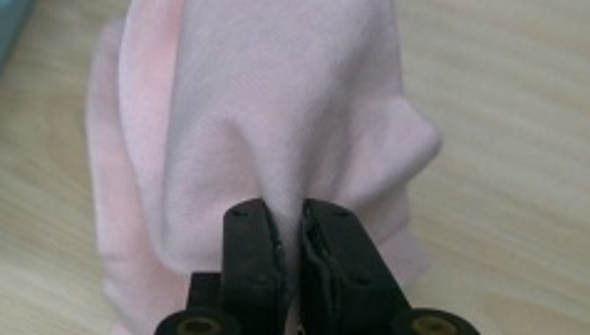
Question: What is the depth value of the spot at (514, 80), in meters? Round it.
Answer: Roughly 0.20 m.

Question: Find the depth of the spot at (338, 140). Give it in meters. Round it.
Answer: Roughly 0.12 m.

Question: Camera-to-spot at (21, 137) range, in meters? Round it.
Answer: Roughly 0.19 m.

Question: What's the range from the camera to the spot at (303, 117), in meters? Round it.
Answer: Roughly 0.11 m.

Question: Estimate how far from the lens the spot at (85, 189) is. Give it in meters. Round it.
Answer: Roughly 0.19 m.

